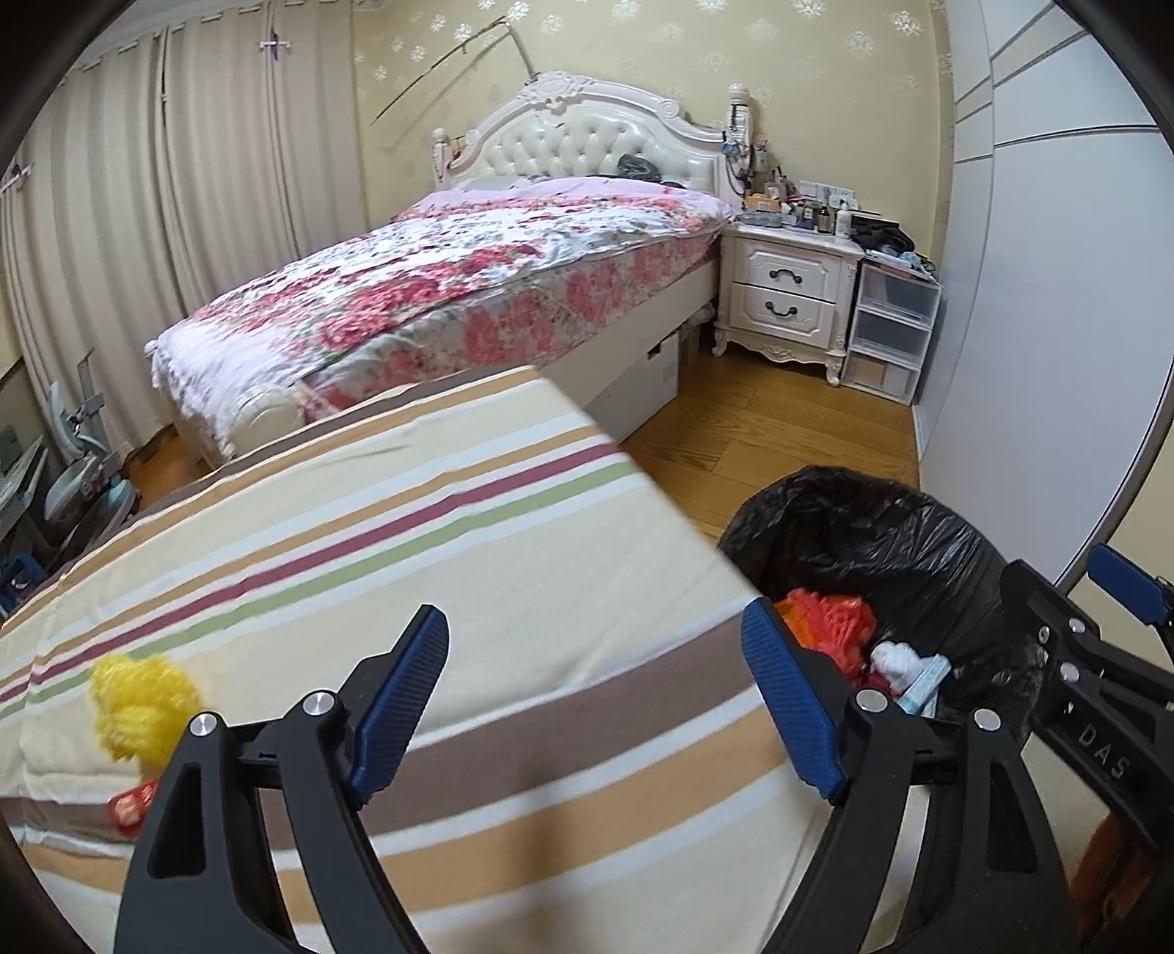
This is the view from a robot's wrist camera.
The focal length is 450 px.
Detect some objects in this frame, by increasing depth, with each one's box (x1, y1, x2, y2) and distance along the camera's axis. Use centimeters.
1. bed: [0, 368, 828, 954]; 13.3 cm
2. black trash bag: [719, 467, 1044, 745]; 29.0 cm
3. red plastic bag: [776, 589, 877, 679]; 29.2 cm
4. bed: [147, 73, 740, 466]; 87.0 cm
5. white storage box: [859, 262, 940, 328]; 123.0 cm
6. white storage box: [586, 332, 679, 443]; 134.3 cm
7. white storage box: [850, 305, 930, 369]; 136.9 cm
8. white nightstand: [713, 223, 864, 385]; 145.0 cm
9. white storage box: [842, 352, 918, 405]; 150.3 cm

